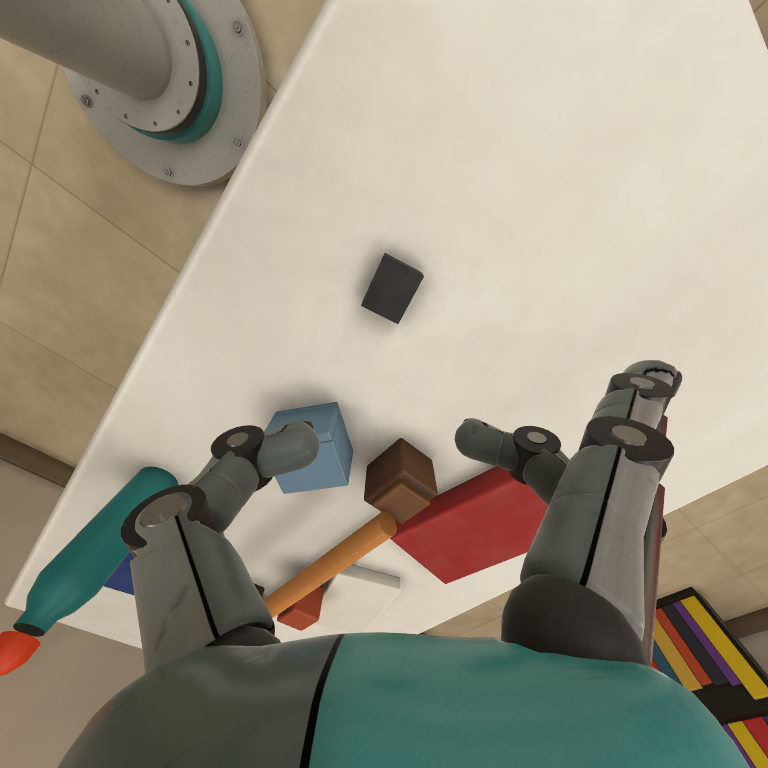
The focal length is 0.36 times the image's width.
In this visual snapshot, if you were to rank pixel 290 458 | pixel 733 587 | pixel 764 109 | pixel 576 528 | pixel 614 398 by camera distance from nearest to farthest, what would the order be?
pixel 576 528 → pixel 614 398 → pixel 290 458 → pixel 764 109 → pixel 733 587

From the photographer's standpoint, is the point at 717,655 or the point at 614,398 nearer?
the point at 614,398

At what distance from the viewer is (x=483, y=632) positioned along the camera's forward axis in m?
2.167

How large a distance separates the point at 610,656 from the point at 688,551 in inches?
98.41

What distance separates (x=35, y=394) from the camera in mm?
1253

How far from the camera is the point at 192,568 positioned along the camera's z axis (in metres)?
0.061

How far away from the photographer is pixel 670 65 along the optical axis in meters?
0.223

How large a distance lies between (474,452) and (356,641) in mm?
72

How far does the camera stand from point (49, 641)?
108.7 cm

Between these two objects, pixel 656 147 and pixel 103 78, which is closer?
pixel 656 147

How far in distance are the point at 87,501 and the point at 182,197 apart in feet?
2.847

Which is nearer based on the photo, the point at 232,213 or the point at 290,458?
the point at 290,458

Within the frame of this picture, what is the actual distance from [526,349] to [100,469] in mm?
584

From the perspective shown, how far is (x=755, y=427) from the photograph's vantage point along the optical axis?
1.236 feet

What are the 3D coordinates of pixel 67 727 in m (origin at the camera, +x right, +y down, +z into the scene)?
(-1.036, 1.124, 1.000)

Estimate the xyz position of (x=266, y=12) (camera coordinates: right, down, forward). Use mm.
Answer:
(-277, -876, 721)

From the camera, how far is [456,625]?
2124 millimetres

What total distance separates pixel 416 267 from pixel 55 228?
1299 mm

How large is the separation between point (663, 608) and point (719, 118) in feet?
8.806

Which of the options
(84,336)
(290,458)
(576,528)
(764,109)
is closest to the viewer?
(576,528)

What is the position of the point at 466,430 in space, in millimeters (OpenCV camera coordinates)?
(27, 15, 102)

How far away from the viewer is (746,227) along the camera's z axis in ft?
0.893

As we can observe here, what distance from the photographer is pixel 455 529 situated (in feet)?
1.403
